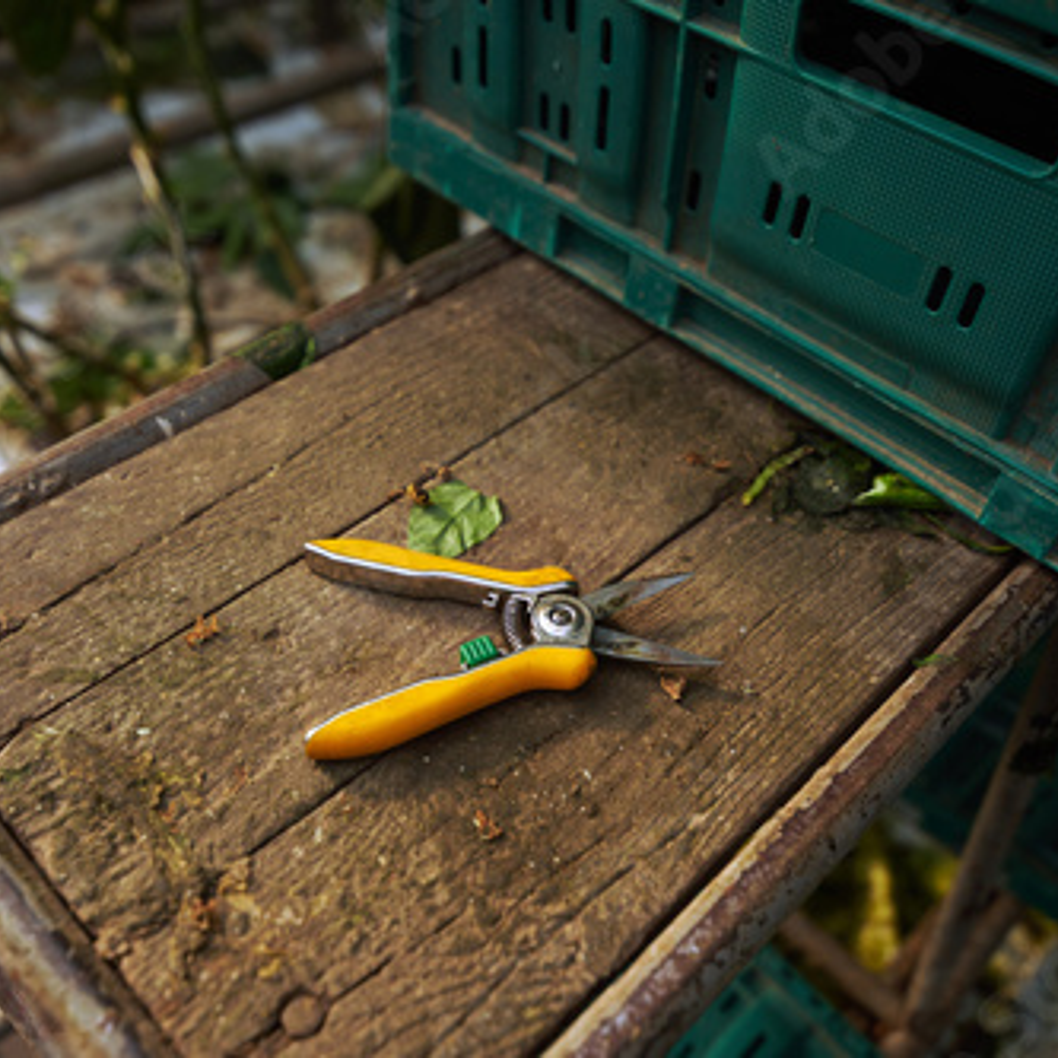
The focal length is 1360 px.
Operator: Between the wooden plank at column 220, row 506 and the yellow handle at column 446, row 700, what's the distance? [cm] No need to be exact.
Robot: 15 cm.
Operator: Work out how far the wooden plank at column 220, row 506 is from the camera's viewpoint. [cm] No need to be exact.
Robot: 60 cm.
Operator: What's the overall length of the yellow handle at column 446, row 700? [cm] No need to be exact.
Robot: 11 cm.
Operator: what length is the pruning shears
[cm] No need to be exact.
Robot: 16 cm.
